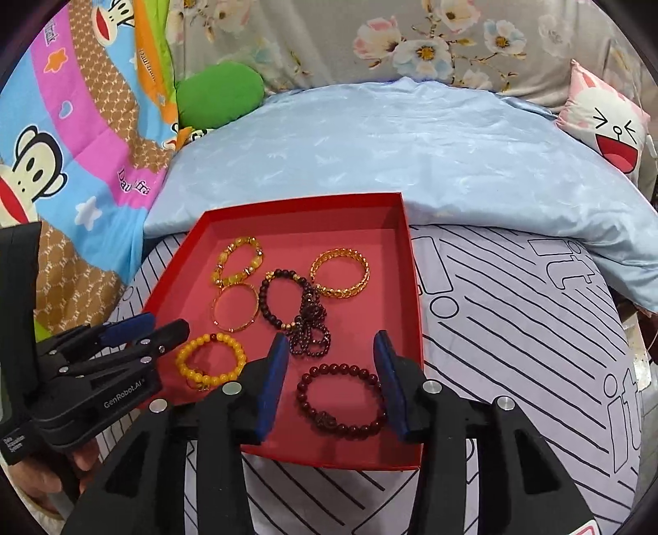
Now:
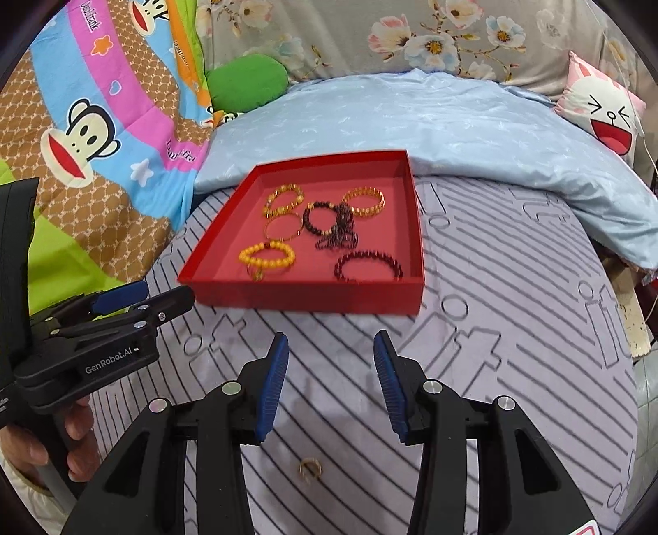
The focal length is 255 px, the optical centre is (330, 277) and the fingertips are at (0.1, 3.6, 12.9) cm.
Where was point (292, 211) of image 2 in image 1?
[246, 281]
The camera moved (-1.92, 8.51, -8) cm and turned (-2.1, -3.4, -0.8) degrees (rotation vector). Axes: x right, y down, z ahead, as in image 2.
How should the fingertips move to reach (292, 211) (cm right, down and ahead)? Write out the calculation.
In image 1: (246, 281)
Lens distortion: small
With the camera's turn undone = (246, 281) rotated by (2.1, 3.4, 0.8) degrees = (262, 271)
Shift in y = 271 - 211 = 60 px
Pixels from centre = 271 - 277 = -6 px
Depth = (focal length × move down - pixels from centre × move ahead) / shift = (255 × 8.51 - (-6) × (-8)) / 60 = (2170.05 - 48) / 60 = 2122.05 / 60 = 35.4 cm
Right of the camera ≈ -5.5 cm
Down from the camera ≈ -9.4 cm
From the fingertips = (right, down, depth) - fingertips = (-5.5, -9.4, 35.4) - (0.1, 3.6, 12.9) = (-5.6, -13.0, 22.5) cm
Between the fingers? no
